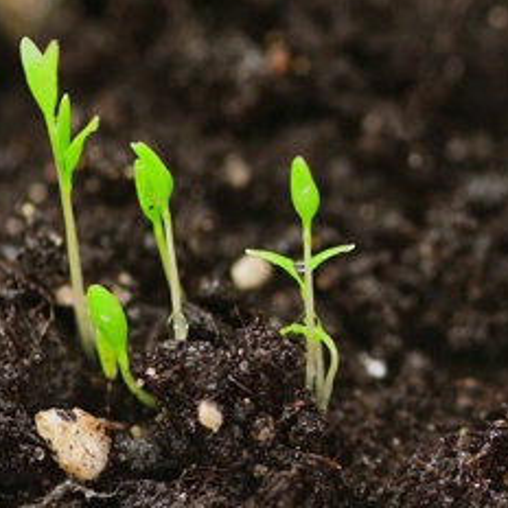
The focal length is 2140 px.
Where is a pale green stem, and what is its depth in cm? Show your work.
Pixel: (77, 274)
Edge pixels: (60, 176), (88, 355)
Size in pixels = √((88 − 60)² + (355 − 176)²) = 181 px
Actual size ≈ 1.8 cm
Distance = focal length × actual size ÷ size in pixels = 2140 × 1.8 ÷ 181 = 21.3 cm
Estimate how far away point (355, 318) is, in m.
0.22
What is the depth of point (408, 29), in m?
0.24
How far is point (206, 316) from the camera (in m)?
0.21
